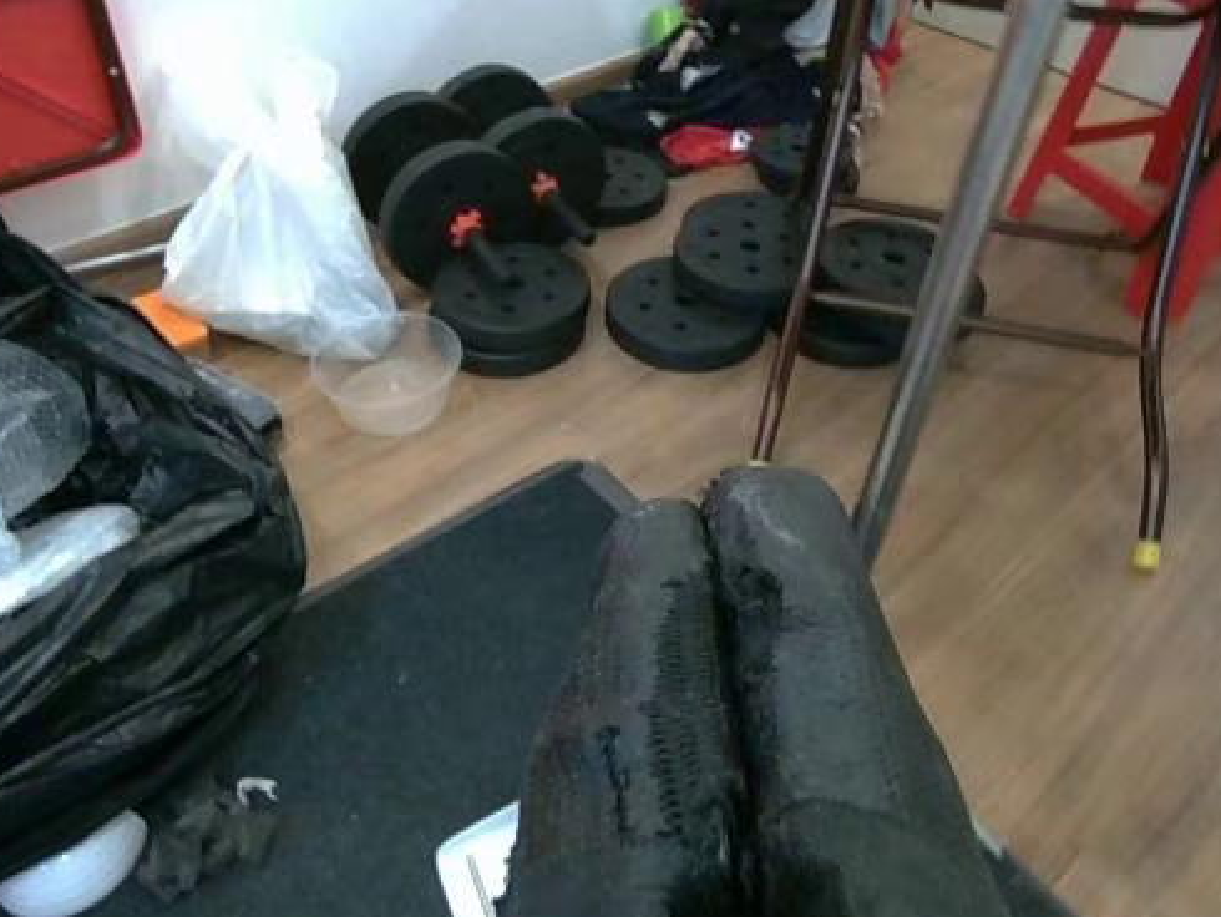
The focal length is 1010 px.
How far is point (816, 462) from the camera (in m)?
1.15
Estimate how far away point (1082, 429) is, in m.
1.23
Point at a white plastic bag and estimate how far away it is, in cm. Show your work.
Location: (267, 257)
Opposite edges: (279, 63), (279, 345)
Span in the image = 345 − 63 = 282 px
True span ≈ 32.8 cm
Depth = focal length × true span / span in the image = 1010 × 32.8 / 282 = 117.5 cm
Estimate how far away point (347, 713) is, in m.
0.86
